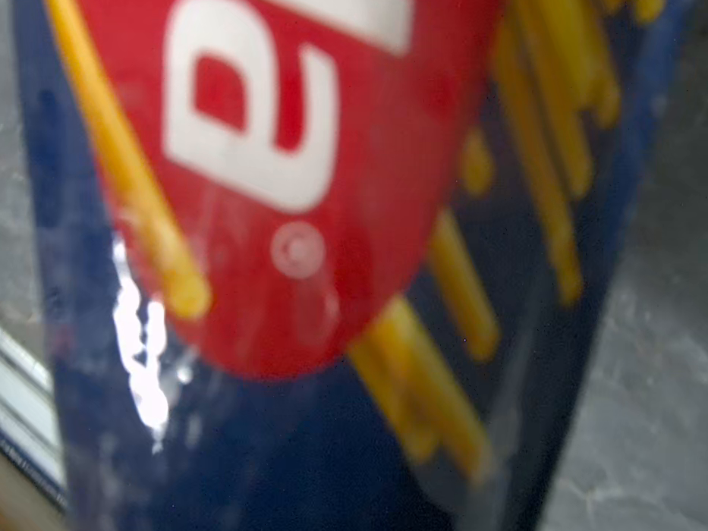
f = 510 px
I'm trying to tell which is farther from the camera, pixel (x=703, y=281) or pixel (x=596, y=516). Pixel (x=596, y=516)
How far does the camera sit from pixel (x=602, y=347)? Roughly 143 mm
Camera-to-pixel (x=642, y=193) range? Roughly 124 mm
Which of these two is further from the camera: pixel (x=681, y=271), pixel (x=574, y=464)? Pixel (x=574, y=464)
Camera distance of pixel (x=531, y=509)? Roughly 92 mm
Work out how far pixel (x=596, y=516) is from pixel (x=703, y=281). Roughly 74 mm
